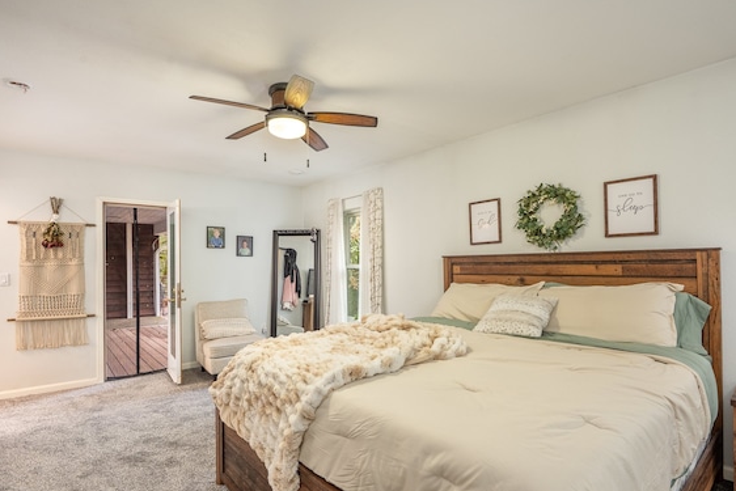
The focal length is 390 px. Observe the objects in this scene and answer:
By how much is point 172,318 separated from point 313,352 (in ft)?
11.5

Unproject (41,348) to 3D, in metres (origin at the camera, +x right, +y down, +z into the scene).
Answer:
(-3.42, 1.09, 4.10)

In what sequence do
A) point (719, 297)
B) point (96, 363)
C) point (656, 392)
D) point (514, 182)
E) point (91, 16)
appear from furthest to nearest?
1. point (96, 363)
2. point (514, 182)
3. point (719, 297)
4. point (91, 16)
5. point (656, 392)

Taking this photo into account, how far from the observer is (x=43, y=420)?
10.8 ft

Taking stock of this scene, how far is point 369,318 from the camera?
2628 mm

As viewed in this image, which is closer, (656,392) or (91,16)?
(656,392)

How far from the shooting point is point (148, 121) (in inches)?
127

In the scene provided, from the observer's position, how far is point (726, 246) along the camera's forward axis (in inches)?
91.3

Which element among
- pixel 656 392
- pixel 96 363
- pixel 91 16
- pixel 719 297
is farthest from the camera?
pixel 96 363

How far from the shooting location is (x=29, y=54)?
2.22 metres

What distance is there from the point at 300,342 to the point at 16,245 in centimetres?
365

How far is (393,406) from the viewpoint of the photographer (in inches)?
55.2

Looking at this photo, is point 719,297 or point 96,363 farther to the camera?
point 96,363

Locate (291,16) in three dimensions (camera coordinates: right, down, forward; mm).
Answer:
(-369, -1104, 1922)

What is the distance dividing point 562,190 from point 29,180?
513 cm

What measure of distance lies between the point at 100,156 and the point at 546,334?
469 centimetres

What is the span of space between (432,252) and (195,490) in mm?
2842

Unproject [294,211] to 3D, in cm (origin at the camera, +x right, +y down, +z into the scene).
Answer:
(-112, -51, 598)

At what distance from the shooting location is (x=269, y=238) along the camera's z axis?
224 inches

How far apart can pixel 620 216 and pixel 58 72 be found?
12.4ft

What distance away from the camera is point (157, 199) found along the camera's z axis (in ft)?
15.7

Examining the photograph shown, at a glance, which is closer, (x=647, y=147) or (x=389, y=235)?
(x=647, y=147)

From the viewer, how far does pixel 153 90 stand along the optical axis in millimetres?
2684
